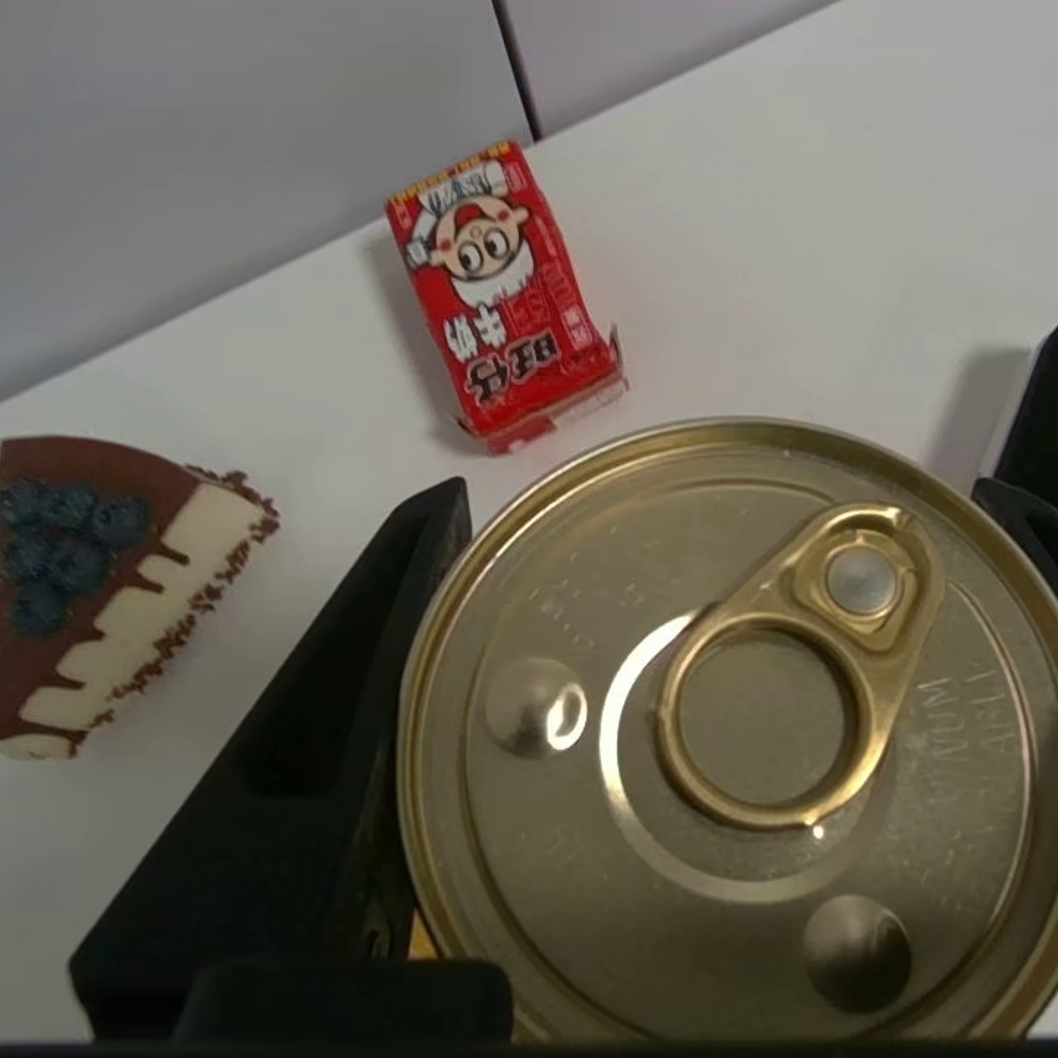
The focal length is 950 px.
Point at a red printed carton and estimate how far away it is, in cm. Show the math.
Pixel: (531, 362)
Opposite edges: (436, 177), (557, 423)
Size in the image = √((557 - 436)² + (423 - 177)²) = 274 px
Physical size ≈ 9.3 cm
Depth = focal length × physical size / size in the image = 950 × 9.3 / 274 = 32.2 cm
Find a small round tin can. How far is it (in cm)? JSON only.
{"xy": [753, 736], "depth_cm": 8.5}
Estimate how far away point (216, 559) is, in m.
0.299
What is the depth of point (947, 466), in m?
0.304
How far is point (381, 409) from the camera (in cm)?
32.8
